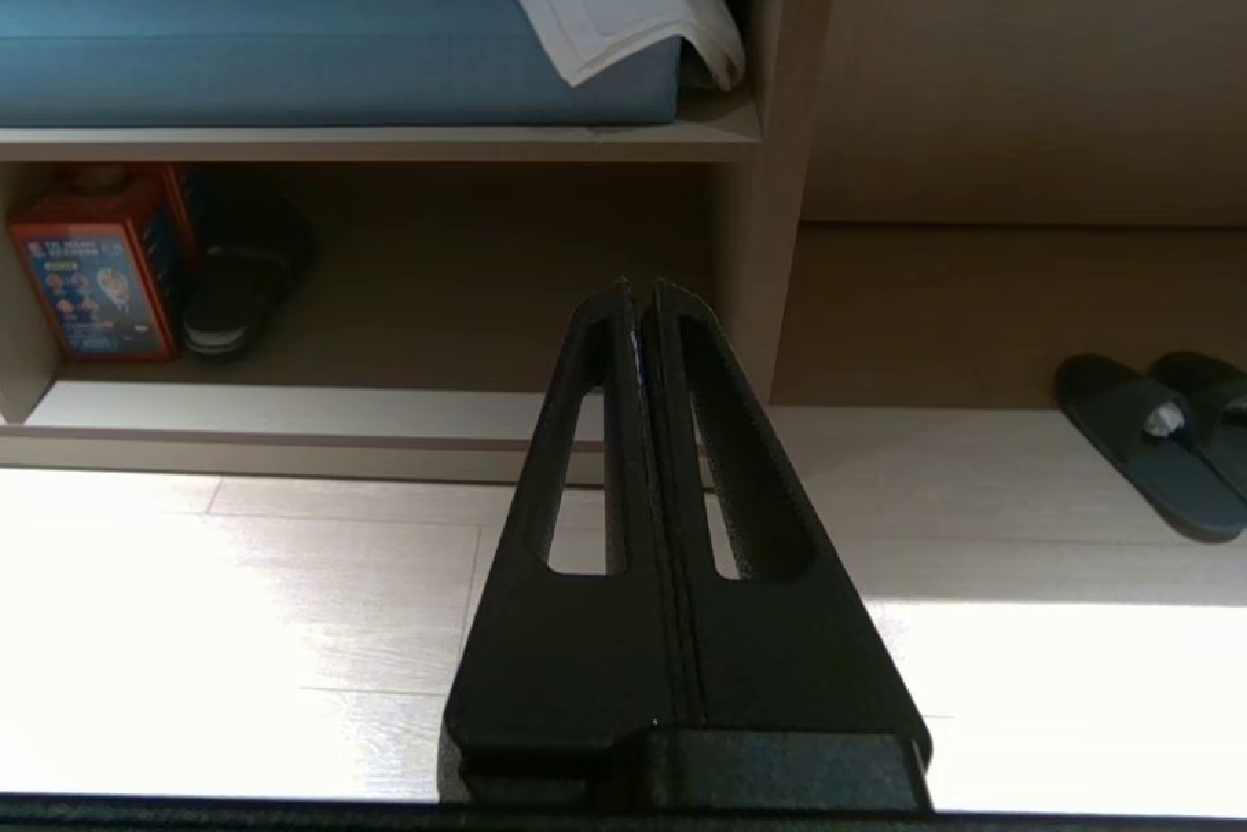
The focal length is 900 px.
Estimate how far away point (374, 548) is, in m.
0.963
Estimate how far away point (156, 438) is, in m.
1.005
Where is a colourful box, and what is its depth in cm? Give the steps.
Location: (96, 242)
Edges: (86, 194), (116, 359)
Size in the image = √((116 − 86)² + (359 − 194)²) = 168 px
True size ≈ 19.9 cm
Depth = focal length × true size / size in the image = 900 × 19.9 / 168 = 106.6 cm
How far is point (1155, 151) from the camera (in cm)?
125.2
